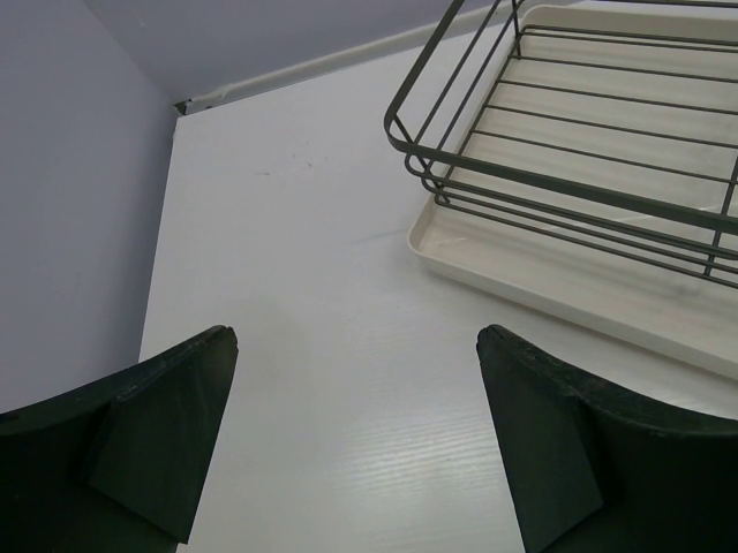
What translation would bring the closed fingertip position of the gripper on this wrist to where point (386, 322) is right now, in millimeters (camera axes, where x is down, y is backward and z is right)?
(16, -229, 18)

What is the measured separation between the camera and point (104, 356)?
0.433 m

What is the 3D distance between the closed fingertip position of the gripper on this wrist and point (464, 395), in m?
0.212

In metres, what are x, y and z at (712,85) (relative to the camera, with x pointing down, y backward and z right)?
(-0.159, -0.360, 0.274)

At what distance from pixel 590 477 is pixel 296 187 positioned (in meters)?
0.434

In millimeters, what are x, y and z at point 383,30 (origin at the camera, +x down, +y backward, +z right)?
(-307, -544, 14)

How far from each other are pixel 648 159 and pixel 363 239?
24.1 cm

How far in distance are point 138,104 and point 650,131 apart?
1.811 feet

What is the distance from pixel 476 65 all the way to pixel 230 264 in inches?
12.38

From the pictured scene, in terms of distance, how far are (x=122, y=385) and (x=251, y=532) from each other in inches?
11.63

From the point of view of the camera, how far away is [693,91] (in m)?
0.362

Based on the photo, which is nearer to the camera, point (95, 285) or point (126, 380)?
point (126, 380)

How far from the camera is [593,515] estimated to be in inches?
2.88

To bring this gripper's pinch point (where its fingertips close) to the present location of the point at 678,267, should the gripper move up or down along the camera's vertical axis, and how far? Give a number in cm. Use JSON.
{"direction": "up", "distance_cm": 2.6}

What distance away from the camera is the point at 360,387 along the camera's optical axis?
360 mm

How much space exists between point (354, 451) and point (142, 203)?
38.2 cm

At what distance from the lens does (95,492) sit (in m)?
0.076

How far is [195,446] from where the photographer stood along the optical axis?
11.7 cm

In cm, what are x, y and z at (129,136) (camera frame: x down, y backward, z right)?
(-17.1, -52.2, -28.3)

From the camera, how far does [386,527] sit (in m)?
0.312

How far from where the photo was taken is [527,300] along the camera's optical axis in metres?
0.330

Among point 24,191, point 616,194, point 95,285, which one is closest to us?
point 616,194

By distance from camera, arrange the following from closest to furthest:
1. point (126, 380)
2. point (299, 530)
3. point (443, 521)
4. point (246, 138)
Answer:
point (126, 380), point (443, 521), point (299, 530), point (246, 138)

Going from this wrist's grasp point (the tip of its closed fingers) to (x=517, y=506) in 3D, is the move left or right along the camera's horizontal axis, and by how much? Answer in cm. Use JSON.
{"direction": "right", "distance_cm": 4.3}

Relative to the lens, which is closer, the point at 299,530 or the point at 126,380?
the point at 126,380

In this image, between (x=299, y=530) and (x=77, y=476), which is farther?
(x=299, y=530)

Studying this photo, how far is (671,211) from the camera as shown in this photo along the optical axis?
0.217m
